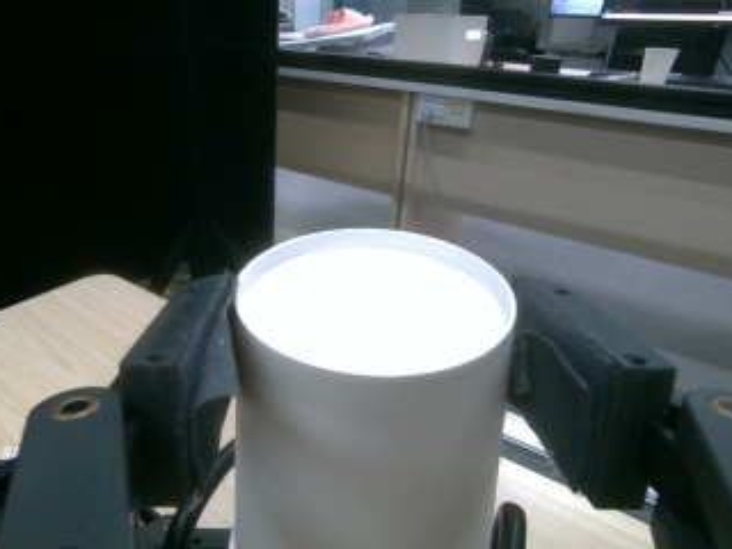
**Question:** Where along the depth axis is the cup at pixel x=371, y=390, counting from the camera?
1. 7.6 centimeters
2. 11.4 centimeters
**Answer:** 1

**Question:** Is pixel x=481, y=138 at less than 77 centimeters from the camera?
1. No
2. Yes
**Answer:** 1

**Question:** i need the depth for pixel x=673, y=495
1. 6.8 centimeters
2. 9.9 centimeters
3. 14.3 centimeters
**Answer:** 1

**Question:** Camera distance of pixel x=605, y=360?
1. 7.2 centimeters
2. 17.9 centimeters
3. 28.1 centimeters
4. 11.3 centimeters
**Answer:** 1

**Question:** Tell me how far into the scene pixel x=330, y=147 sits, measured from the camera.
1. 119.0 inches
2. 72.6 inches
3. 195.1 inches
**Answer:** 2

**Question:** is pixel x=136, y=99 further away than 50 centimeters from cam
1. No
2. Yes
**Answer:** 2

